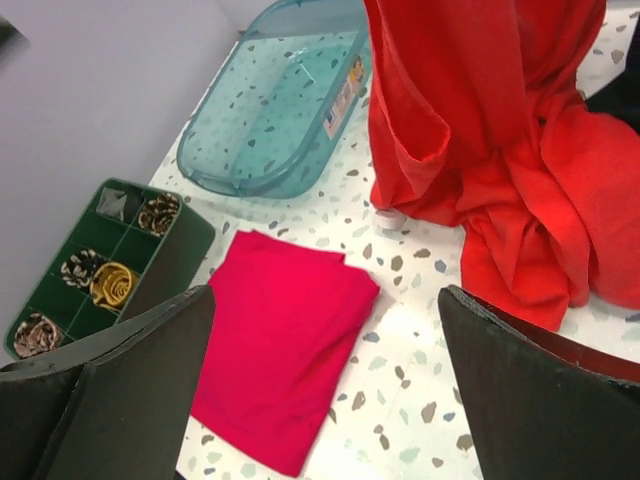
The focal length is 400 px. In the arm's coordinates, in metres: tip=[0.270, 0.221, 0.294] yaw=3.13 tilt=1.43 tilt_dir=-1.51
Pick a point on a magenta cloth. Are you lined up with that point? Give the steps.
Magenta cloth: at (294, 307)
Where the gripper would land, going straight down: (461, 402)
Gap right in the image ≈ -0.173 m
Gap up in the image ≈ 0.117 m
Image right, in the arm's axes = (cos(yaw), sin(yaw)) = (cos(3.13), sin(3.13)) = (-1.000, 0.012)
Image up, in the arm's axes = (-sin(yaw), cos(yaw)) = (-0.012, -1.000)
Move = gap right * image right + gap up * image up = -0.173 * (-1.000, 0.012) + 0.117 * (-0.012, -1.000) = (0.172, -0.119) m
Target = tip + move = (0.270, 0.221) + (0.172, -0.119) = (0.442, 0.102) m
Length of the move = sqrt(0.172^2 + (-0.119)^2) = 0.209 m
Lined up (within 0.02 m)? 0.209 >= 0.02, so no
